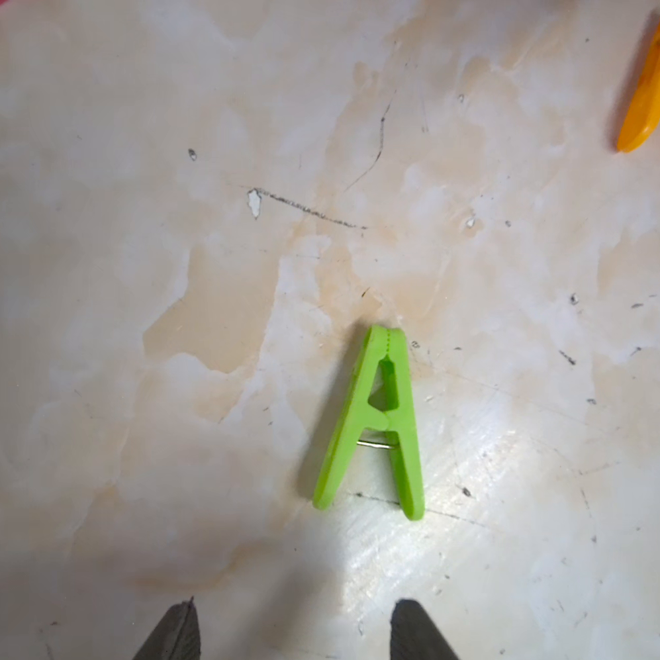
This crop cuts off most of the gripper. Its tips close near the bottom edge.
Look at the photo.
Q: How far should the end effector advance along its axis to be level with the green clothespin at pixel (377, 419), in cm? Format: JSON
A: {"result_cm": 3.9}
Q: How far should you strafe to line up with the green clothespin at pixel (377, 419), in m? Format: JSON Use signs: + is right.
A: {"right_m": 0.024}
